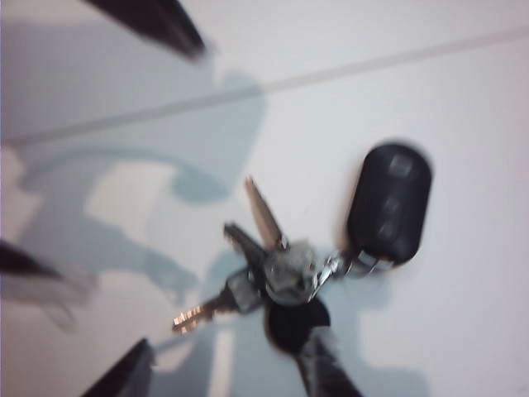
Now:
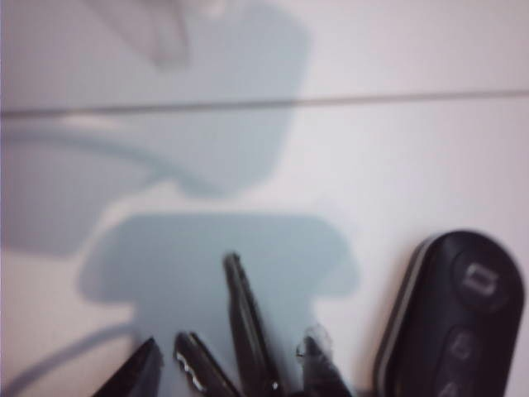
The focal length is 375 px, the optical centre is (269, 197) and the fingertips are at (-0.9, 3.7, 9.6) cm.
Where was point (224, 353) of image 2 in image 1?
[250, 230]
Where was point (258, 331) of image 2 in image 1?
[270, 215]
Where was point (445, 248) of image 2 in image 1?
[375, 155]
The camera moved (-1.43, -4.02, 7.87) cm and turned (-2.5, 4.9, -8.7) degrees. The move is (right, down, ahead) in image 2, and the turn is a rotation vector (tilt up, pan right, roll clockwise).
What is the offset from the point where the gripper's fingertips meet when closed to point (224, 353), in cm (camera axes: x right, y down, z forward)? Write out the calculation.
Match in image 1: (250, 230)
Lens distortion: small
With the camera's turn undone = (250, 230) rotated by (2.5, -4.9, 8.7) degrees = (214, 208)
Disparity in y = 208 - 353 = -145 px
Pixels from centre = 208 - 197 = 11 px
Depth = (focal length * move down - pixels from centre * move ahead) / disparity = (375 * (-4.02) - 11 * 7.87) / (-145) = (-1507.5 - 86.57) / (-145) = -1594.07 / (-145) = 11.0 cm
Right of the camera = (x - centre x) * depth / focal length = (224 - 269) * 11.0 / 375 = -1.3 cm
Down from the camera = (y - centre y) * depth / focal length = (353 - 197) * 11.0 / 375 = 4.6 cm
Offset = (right, down, depth) - fingertips = (-1.3, 4.6, 11.0) - (-0.9, 3.7, 9.6) = (-0.4, 0.9, 1.4) cm
Between the fingers? maybe
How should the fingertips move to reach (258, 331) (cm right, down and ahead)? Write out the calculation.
Match in image 1: (270, 215)
Lens distortion: small
With the camera's turn undone = (270, 215) rotated by (2.5, -4.9, 8.7) degrees = (236, 196)
Disparity in y = 196 - 331 = -135 px
Pixels from centre = 196 - 197 = -1 px
Depth = (focal length * move down - pixels from centre * move ahead) / disparity = (375 * (-4.02) - (-1) * 7.87) / (-135) = (-1507.5 - (-7.87)) / (-135) = -1499.63 / (-135) = 11.1 cm
Right of the camera = (x - centre x) * depth / focal length = (258 - 269) * 11.1 / 375 = -0.3 cm
Down from the camera = (y - centre y) * depth / focal length = (331 - 197) * 11.1 / 375 = 4.0 cm
Offset = (right, down, depth) - fingertips = (-0.3, 4.0, 11.1) - (-0.9, 3.7, 9.6) = (0.6, 0.3, 1.5) cm
Between the fingers? maybe
